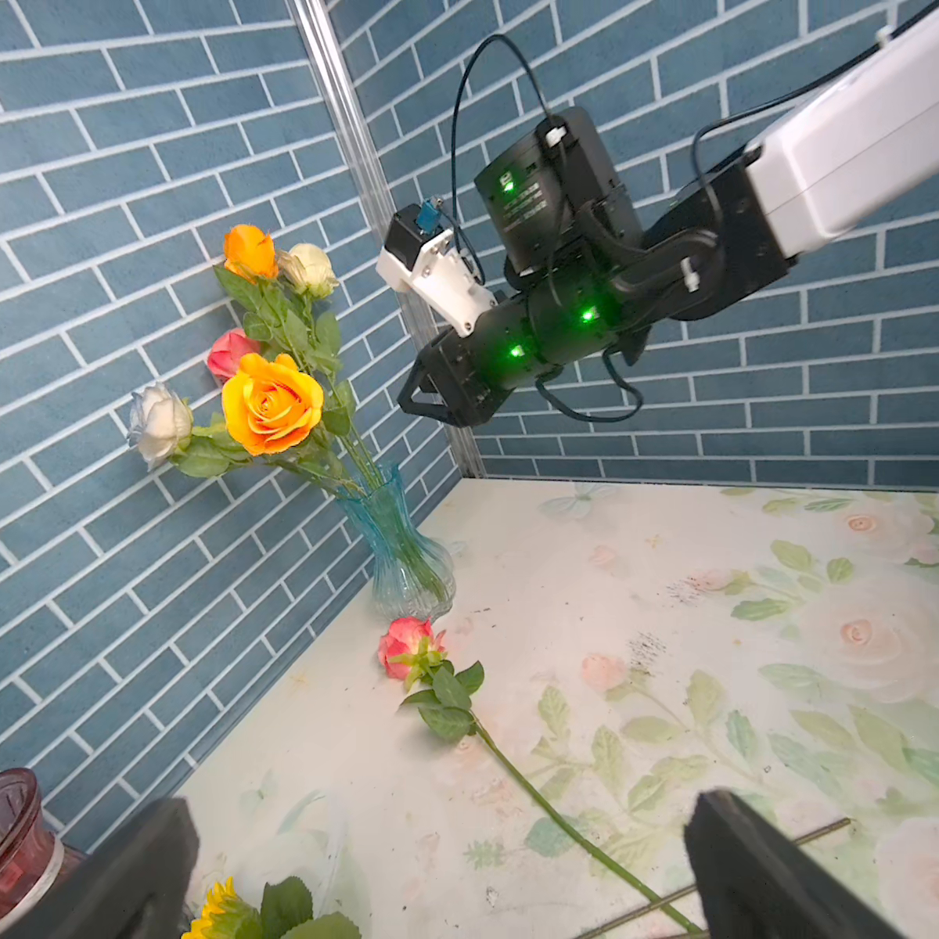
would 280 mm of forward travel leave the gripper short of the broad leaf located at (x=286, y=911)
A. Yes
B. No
B
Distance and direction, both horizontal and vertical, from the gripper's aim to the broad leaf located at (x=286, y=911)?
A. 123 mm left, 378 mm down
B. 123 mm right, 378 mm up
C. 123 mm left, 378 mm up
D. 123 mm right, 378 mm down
A
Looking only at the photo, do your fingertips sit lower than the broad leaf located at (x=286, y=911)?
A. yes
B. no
B
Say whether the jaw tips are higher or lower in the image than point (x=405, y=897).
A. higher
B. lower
A
